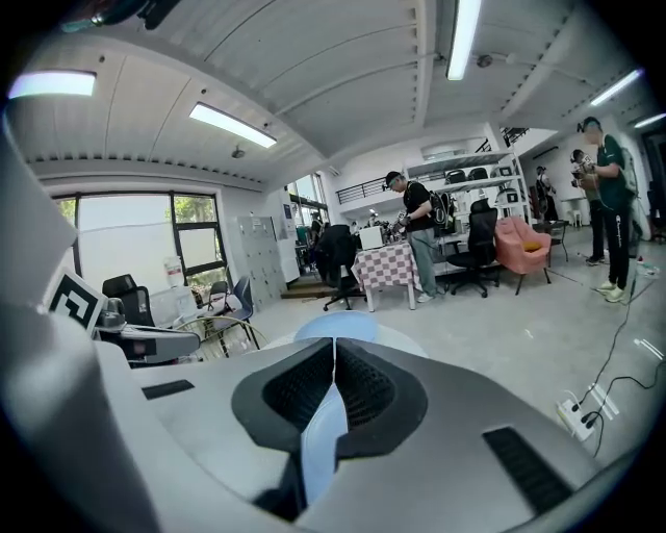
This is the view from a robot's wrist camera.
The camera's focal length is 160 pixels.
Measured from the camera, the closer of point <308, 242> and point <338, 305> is point <338, 305>.
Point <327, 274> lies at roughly 2.06 meters from the camera.
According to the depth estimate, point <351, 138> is 2.49 meters from the camera.
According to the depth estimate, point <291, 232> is 4.49 meters from the camera.
